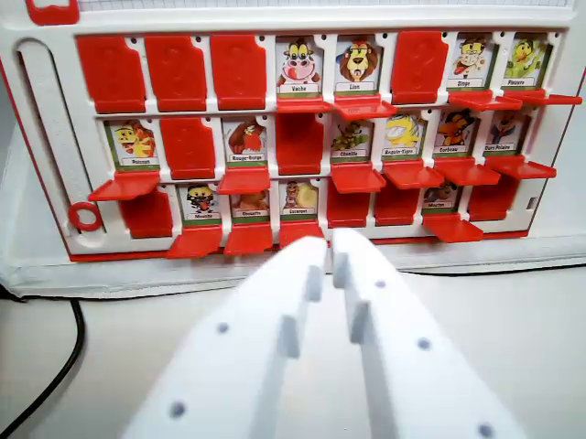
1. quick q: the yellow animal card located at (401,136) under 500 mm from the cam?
Yes
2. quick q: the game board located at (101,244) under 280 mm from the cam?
Yes
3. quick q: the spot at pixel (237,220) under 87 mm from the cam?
No
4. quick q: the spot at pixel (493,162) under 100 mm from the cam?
No
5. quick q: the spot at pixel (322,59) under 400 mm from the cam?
Yes
